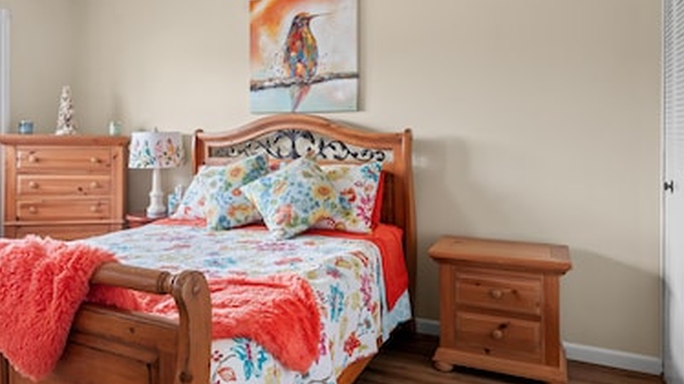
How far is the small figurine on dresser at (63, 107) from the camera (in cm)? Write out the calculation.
Endpoints: (65, 85), (65, 135)
Physical span ~ 39.7 cm
Span in pixels = 135 - 85 = 50 px
Focal length ~ 520 px
Distance = focal length * physical span / span in pixels = 520 * 39.7 / 50 = 412.9 cm
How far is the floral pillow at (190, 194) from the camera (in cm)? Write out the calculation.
Endpoints: (195, 174), (195, 220)
Physical span ~ 29.2 cm
Span in pixels = 220 - 174 = 46 px
Distance = focal length * physical span / span in pixels = 520 * 29.2 / 46 = 330.1 cm
